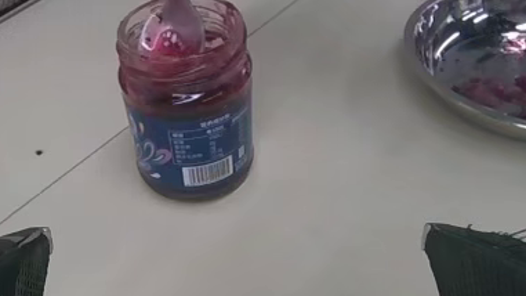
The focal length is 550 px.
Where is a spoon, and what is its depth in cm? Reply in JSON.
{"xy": [174, 28], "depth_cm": 21.9}
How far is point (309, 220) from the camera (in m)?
0.25
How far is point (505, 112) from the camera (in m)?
0.28
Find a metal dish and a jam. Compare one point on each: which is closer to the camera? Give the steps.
Metal dish: pixel (496, 31), depth ≈ 31.9 cm
Jam: pixel (187, 100), depth ≈ 21.7 cm
Depths: 21.7 < 31.9
Closer: jam
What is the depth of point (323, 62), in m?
0.33
